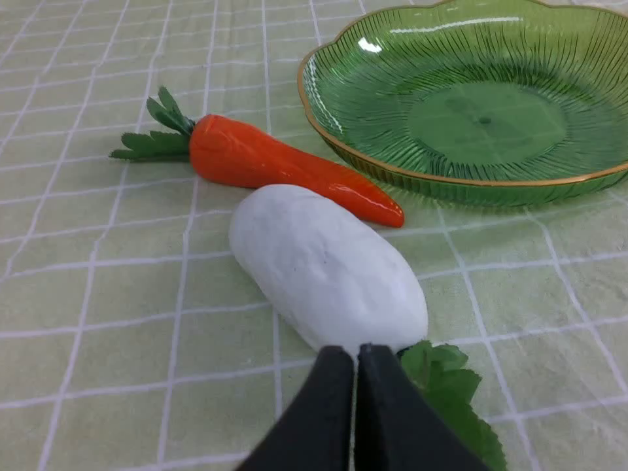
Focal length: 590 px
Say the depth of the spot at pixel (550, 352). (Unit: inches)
approx. 9.9 inches

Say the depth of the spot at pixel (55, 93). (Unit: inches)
approx. 19.0 inches

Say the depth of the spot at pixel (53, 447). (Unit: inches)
approx. 9.6 inches

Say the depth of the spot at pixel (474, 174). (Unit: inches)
approx. 13.9 inches

